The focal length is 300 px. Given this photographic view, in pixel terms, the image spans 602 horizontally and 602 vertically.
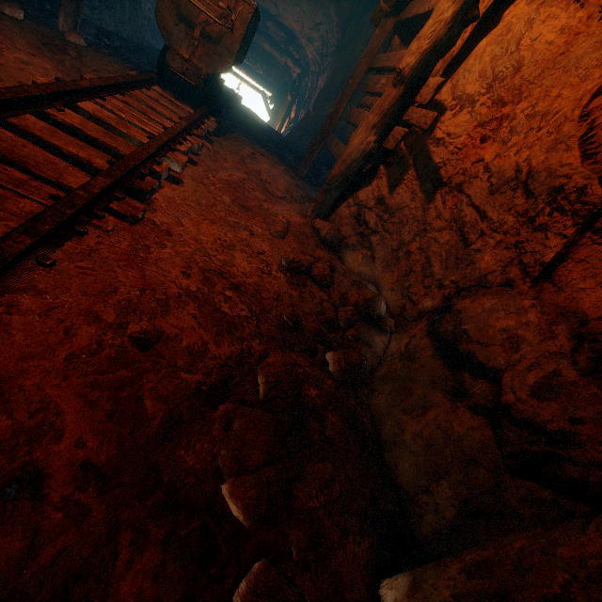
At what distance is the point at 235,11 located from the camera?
3668mm

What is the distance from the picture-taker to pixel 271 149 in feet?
22.8

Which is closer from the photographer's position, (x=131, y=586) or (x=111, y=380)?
(x=131, y=586)

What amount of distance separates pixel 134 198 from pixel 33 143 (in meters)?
0.60

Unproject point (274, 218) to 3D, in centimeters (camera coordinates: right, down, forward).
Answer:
(-31, -95, 346)

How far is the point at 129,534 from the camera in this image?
36.9 inches

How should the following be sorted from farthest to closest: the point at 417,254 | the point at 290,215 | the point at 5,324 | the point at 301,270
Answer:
the point at 290,215 > the point at 417,254 > the point at 301,270 > the point at 5,324

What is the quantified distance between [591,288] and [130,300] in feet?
7.34

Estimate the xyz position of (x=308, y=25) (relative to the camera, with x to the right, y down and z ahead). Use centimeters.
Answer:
(28, -958, 1048)

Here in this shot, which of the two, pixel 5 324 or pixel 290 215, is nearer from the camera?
pixel 5 324

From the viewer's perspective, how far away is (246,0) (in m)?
3.61

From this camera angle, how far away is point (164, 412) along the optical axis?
1150mm

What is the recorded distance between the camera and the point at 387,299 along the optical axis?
3.16 metres

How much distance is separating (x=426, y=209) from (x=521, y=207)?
111 centimetres

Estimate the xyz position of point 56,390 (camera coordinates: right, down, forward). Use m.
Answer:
(-0.78, 0.29, 0.96)

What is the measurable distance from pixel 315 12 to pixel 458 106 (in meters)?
10.3

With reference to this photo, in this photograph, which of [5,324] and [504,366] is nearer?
[5,324]

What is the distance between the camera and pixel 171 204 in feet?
8.04

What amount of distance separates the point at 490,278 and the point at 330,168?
6266mm

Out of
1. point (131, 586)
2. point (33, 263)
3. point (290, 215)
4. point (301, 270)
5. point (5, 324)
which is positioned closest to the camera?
point (131, 586)

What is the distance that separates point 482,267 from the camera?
2.30m

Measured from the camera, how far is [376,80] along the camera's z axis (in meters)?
4.51

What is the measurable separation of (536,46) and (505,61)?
22cm
